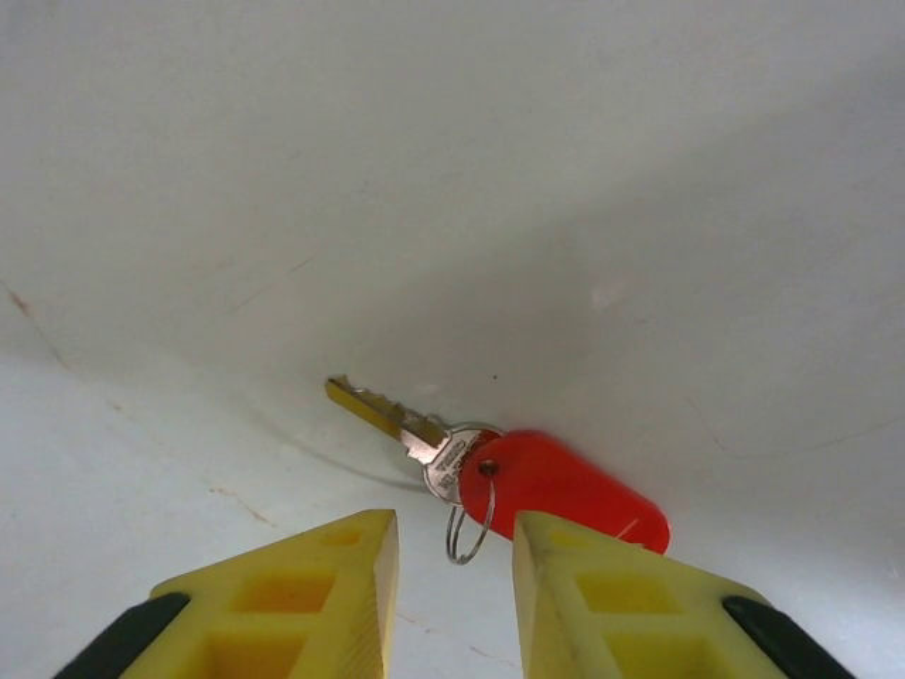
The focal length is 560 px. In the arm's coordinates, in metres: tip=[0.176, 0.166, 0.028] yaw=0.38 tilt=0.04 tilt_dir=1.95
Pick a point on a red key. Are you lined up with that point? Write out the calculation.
Red key: pixel (498, 466)
Going straight down, the gripper lands at: (457, 488)
Offset right in the picture: about 0.007 m
Offset up in the picture: about 0.005 m
Picture right, in the arm's axes = (cos(yaw), sin(yaw)) = (cos(0.38), sin(0.38)) = (0.929, 0.371)
Picture up, in the arm's axes = (-sin(yaw), cos(yaw)) = (-0.371, 0.929)
Move = offset right * picture right + offset up * picture up = 0.007 * (0.929, 0.371) + 0.005 * (-0.371, 0.929) = (0.005, 0.007) m
New position = tip + move = (0.176, 0.166) + (0.005, 0.007) = (0.181, 0.173) m
Distance to move = sqrt(0.005^2 + 0.007^2) = 0.009 m
Lined up (within 0.02 m)? 0.009 < 0.02, so yes
